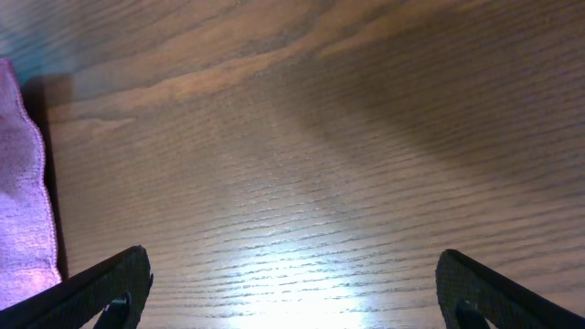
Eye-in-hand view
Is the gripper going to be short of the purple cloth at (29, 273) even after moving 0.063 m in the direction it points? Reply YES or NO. YES
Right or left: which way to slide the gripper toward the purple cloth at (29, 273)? left
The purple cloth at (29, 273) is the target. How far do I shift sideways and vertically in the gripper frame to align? left 0.212 m and down 0.110 m
